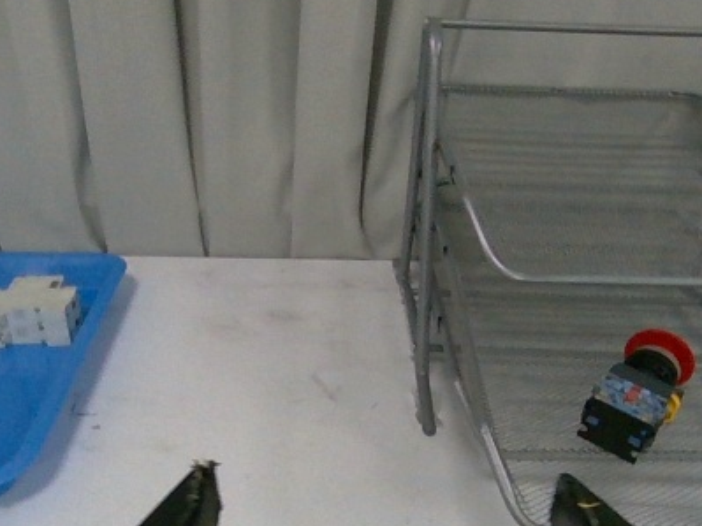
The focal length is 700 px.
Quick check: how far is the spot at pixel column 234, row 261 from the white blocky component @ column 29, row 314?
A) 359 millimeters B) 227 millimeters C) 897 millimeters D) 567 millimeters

B) 227 millimeters

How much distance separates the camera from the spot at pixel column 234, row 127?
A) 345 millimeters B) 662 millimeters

B) 662 millimeters

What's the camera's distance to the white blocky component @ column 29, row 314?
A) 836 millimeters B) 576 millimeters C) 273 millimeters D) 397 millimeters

B) 576 millimeters

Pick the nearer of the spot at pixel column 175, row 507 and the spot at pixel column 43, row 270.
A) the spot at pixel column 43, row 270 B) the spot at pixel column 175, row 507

B) the spot at pixel column 175, row 507

